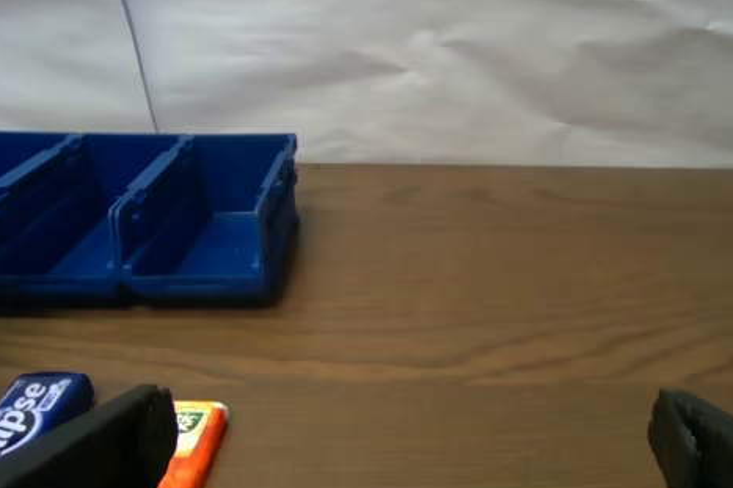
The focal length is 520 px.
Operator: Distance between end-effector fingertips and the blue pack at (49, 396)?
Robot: 27.1 centimetres
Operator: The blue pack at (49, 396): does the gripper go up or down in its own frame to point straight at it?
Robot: down
